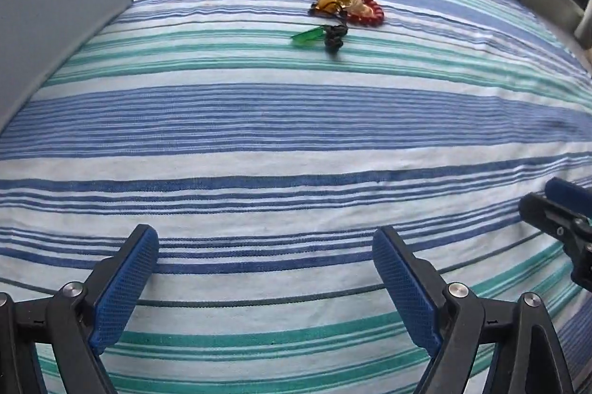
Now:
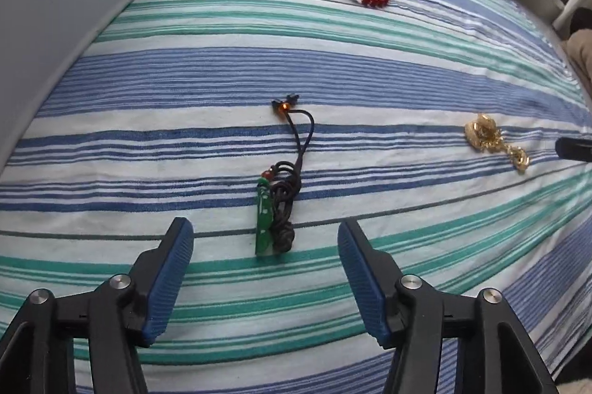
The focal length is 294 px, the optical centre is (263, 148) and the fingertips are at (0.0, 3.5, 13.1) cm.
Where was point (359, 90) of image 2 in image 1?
[313, 128]
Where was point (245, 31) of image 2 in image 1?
[186, 66]
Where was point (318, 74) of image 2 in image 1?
[261, 113]
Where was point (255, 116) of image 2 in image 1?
[171, 167]
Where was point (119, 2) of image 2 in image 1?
[70, 44]
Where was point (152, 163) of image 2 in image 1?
[59, 216]
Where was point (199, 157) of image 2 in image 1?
[102, 213]
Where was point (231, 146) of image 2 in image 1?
[136, 202]
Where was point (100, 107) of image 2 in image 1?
[30, 154]
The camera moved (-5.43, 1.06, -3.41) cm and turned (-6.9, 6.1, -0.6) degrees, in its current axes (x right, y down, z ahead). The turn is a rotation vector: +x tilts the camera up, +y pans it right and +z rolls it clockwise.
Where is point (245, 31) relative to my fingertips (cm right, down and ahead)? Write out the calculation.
Match in image 1: (186, 66)
Lens distortion: small
Without the rotation = (186, 66) rotated by (6.9, -6.1, 0.6) degrees = (148, 21)
Shift in x = 148 - 245 = -97 px
Pixels from centre = 148 - 263 = -115 px
Depth = (focal length * move right - pixels from centre * move ahead) / shift = (294 * (-5.43) - (-115) * (-3.41)) / (-97) = (-1596.42 - 392.15) / (-97) = -1988.57 / (-97) = 20.5 cm
Right of the camera ≈ -1.3 cm
Down from the camera ≈ -8.7 cm
Offset = (right, down, depth) - fingertips = (-1.3, -8.7, 20.5) - (0.0, 3.5, 13.1) = (-1.3, -12.2, 7.4) cm
Is that point where the fingertips would close? no
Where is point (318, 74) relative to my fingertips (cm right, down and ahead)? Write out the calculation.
Match in image 1: (261, 113)
Lens distortion: small
Without the rotation = (261, 113) rotated by (6.9, -6.1, 0.6) degrees = (230, 76)
Shift in x = 230 - 318 = -88 px
Pixels from centre = 230 - 263 = -33 px
Depth = (focal length * move right - pixels from centre * move ahead) / shift = (294 * (-5.43) - (-33) * (-3.41)) / (-88) = (-1596.42 - 112.53) / (-88) = -1708.95 / (-88) = 19.4 cm
Right of the camera ≈ 3.8 cm
Down from the camera ≈ -5.1 cm
Offset = (right, down, depth) - fingertips = (3.8, -5.1, 19.4) - (0.0, 3.5, 13.1) = (3.8, -8.6, 6.3) cm
Is that point where the fingertips would close? no
